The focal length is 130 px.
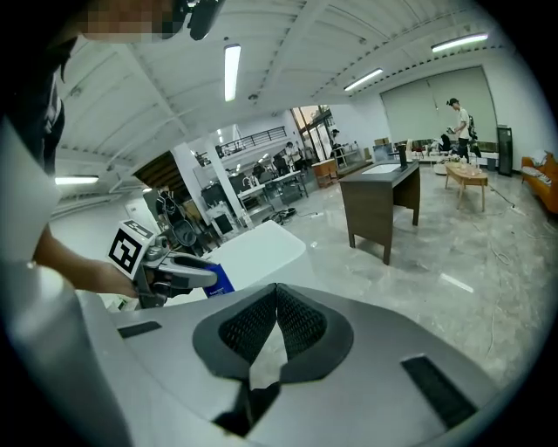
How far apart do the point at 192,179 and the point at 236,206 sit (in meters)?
1.70

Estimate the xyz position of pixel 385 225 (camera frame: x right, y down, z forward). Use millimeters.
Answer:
(818, 19, 859)

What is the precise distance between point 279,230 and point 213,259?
25.13 inches

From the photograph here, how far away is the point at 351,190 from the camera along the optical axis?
1026 millimetres

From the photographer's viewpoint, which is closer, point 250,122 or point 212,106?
point 212,106

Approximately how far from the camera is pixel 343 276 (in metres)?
1.09

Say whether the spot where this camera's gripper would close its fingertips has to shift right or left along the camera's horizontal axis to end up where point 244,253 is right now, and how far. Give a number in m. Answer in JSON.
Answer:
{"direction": "left", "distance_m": 0.259}

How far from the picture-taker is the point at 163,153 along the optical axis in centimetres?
247.1

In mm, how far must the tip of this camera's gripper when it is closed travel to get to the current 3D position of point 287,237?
843

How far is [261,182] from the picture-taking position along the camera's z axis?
401.5cm

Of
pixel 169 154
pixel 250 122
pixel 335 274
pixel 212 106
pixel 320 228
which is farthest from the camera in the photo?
pixel 250 122

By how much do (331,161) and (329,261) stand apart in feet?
11.29

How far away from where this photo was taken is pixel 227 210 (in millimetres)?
2873

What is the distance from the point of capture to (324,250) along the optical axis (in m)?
1.52

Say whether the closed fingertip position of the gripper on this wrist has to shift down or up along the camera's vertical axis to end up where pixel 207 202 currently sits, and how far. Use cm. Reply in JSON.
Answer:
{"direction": "up", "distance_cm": 58.6}

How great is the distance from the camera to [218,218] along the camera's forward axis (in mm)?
2847

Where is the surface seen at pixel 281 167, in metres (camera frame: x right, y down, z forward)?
(0.054, -1.918, 4.326)

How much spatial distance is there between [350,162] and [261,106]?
392.7cm

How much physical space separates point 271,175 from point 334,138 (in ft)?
11.13

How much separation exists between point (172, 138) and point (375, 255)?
438.4 cm

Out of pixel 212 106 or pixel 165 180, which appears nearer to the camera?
pixel 212 106

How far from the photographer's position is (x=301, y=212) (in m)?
2.88

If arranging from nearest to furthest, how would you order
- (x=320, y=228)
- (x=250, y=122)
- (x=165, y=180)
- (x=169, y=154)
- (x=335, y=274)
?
(x=335, y=274)
(x=320, y=228)
(x=169, y=154)
(x=165, y=180)
(x=250, y=122)

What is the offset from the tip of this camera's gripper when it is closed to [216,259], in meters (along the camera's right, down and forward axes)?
(-0.529, 0.258, 0.937)

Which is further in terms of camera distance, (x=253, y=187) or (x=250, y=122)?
(x=250, y=122)

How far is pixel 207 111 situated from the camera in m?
2.30

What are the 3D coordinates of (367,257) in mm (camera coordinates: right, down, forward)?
(867, 343, 1143)
